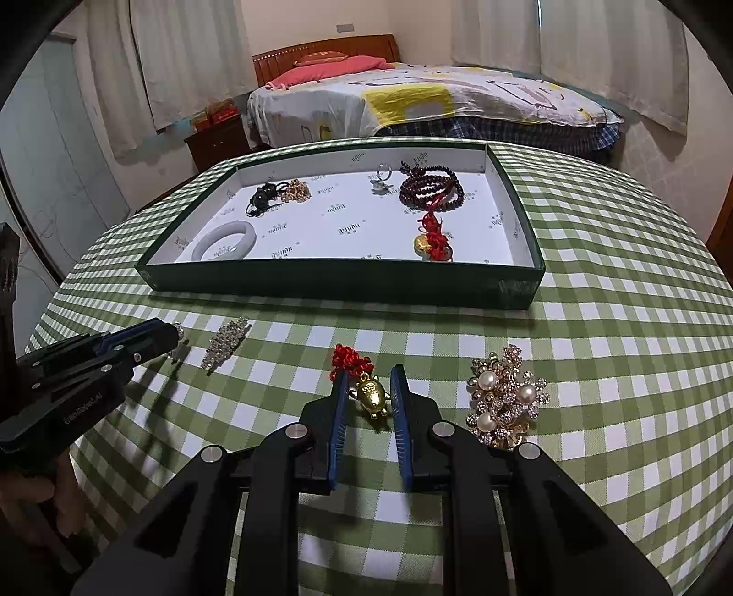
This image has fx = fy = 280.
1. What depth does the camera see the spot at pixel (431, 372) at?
about 14.0 cm
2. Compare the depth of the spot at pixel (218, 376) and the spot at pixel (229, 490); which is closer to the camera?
the spot at pixel (229, 490)
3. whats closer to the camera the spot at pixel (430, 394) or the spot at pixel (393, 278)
the spot at pixel (430, 394)
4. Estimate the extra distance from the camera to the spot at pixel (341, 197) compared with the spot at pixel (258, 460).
about 20.8 cm
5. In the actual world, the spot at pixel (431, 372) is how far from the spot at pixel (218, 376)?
about 12.7 cm
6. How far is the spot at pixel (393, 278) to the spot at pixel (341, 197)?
about 15.7 cm
